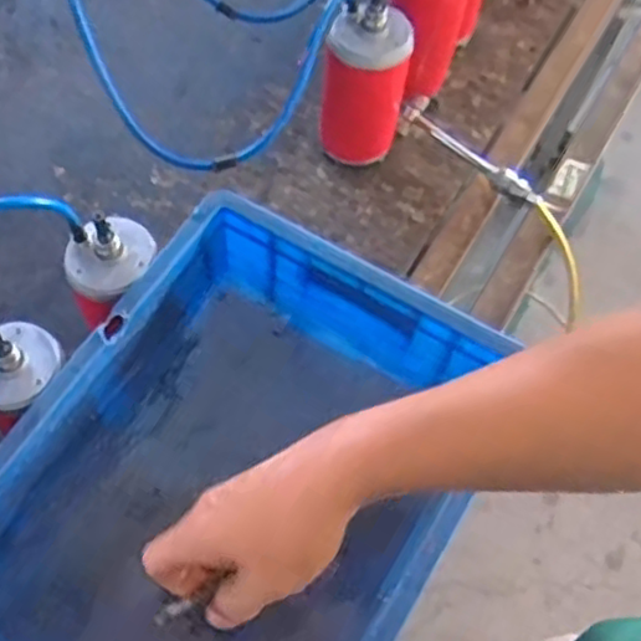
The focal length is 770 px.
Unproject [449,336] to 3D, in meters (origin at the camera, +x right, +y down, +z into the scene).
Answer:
(0.096, 0.013, 0.599)

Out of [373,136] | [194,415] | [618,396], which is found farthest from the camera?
[373,136]

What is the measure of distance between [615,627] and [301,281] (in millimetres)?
349

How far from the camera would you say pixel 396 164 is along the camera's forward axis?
848 millimetres

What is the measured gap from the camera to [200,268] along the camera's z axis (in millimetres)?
645

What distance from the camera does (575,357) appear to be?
15.57 inches

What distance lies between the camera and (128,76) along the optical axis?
851mm

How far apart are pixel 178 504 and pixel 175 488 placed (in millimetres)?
13

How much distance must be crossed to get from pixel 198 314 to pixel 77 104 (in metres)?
0.34

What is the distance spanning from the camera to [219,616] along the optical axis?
0.44m

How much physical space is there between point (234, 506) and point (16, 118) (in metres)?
0.60

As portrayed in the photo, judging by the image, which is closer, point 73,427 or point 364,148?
point 73,427

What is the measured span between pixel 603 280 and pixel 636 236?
11.4 cm

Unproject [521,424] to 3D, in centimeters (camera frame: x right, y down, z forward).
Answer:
(9.9, 5.2, 39.1)

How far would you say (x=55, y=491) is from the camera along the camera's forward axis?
573 mm

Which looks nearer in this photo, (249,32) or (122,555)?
(122,555)

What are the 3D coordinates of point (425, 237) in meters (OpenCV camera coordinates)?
(0.102, -0.080, 0.798)

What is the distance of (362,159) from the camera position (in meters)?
0.84

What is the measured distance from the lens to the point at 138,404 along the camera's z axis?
62.3 cm

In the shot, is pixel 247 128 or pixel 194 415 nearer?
pixel 194 415

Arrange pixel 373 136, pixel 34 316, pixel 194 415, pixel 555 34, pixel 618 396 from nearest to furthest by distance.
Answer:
pixel 618 396
pixel 194 415
pixel 34 316
pixel 373 136
pixel 555 34

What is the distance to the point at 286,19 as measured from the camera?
2.865 feet

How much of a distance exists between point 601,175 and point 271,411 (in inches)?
49.54
